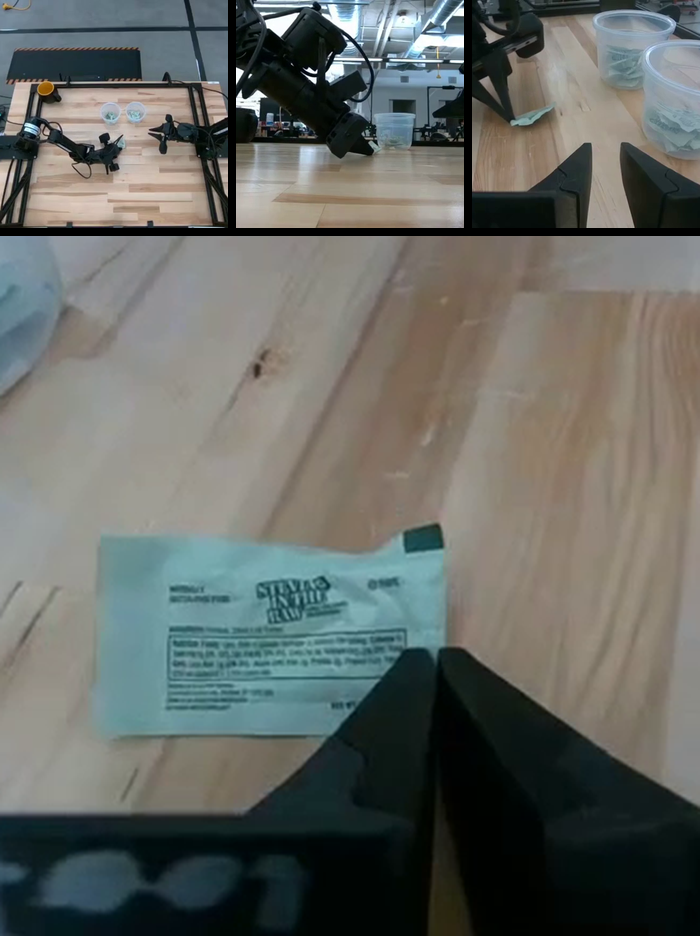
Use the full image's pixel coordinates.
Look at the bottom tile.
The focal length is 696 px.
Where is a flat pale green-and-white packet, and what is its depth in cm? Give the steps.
Location: (259, 633)
Edges: (265, 545), (273, 735)
Span in pixels = √((273 - 265)² + (735 - 545)²) = 190 px
Actual span ≈ 3.4 cm
Distance = focal length × actual span / span in pixels = 696 × 3.4 / 190 = 12.5 cm
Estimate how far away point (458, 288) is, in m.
0.17
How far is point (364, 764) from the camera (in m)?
0.07
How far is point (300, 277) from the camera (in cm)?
18.8
